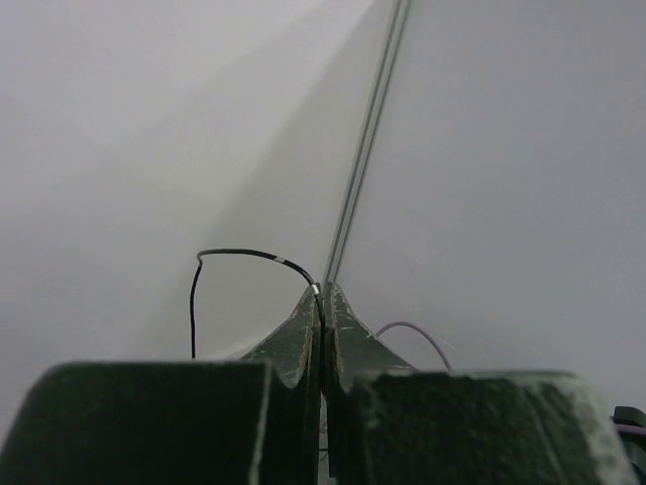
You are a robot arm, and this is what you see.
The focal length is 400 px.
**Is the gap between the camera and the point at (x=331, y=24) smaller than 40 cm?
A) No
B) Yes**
A

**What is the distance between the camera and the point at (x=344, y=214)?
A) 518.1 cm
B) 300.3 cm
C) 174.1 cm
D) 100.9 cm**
D

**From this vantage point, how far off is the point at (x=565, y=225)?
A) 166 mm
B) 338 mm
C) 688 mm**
C

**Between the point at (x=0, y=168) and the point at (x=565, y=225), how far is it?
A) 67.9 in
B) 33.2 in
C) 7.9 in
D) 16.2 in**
B

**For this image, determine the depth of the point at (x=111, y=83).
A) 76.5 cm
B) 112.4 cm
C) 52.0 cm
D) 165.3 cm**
C

